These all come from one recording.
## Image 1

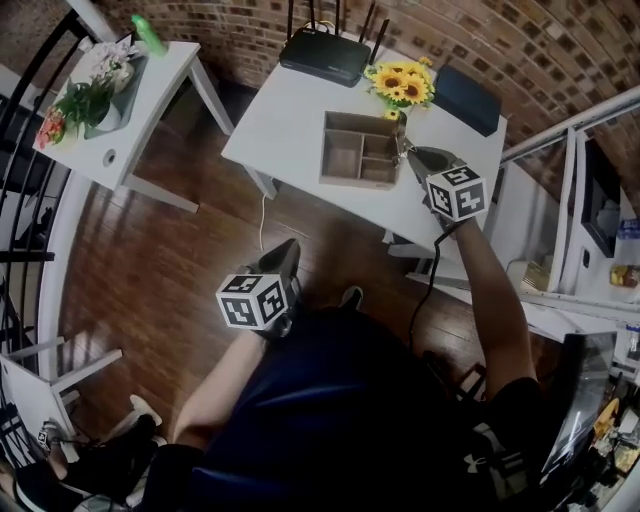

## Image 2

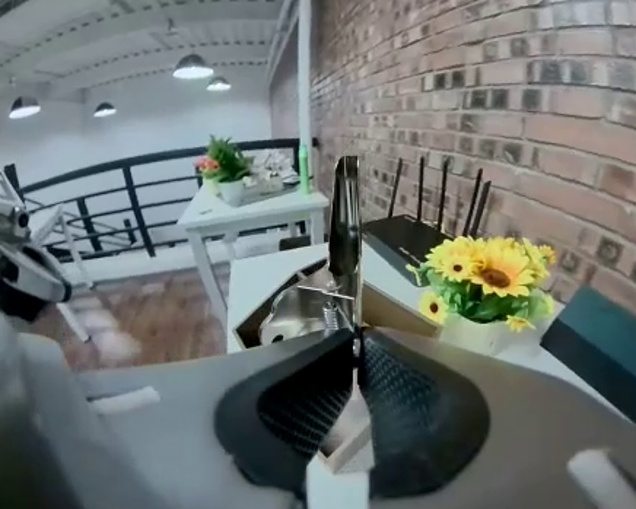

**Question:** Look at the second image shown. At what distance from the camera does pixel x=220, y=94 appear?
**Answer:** 3.70 meters

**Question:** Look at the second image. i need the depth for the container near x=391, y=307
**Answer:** 0.25 meters

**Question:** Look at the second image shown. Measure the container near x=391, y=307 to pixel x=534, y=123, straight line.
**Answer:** 0.46 meters

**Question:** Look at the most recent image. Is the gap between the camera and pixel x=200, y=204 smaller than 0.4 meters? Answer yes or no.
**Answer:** no

